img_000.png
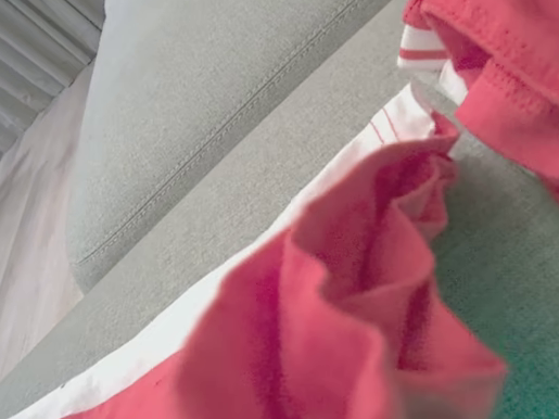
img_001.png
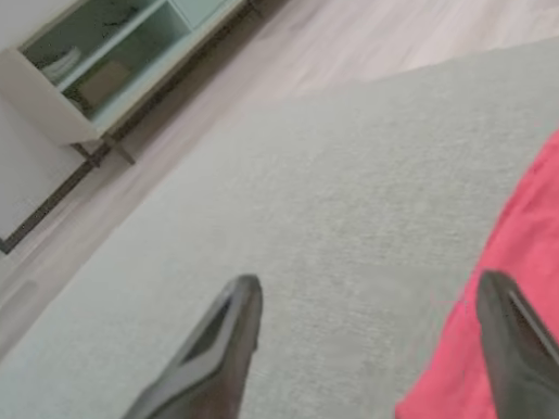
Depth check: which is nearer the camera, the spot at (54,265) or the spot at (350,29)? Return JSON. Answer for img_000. {"value": "spot at (350,29)"}
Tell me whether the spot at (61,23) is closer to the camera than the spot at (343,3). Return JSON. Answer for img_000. {"value": false}
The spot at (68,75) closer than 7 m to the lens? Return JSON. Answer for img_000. {"value": true}
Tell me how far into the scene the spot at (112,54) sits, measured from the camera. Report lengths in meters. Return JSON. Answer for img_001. {"value_m": 2.06}
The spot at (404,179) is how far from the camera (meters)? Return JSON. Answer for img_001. {"value_m": 0.27}
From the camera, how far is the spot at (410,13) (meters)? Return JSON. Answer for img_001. {"value_m": 1.49}
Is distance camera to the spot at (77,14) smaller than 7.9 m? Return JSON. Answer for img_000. {"value": true}
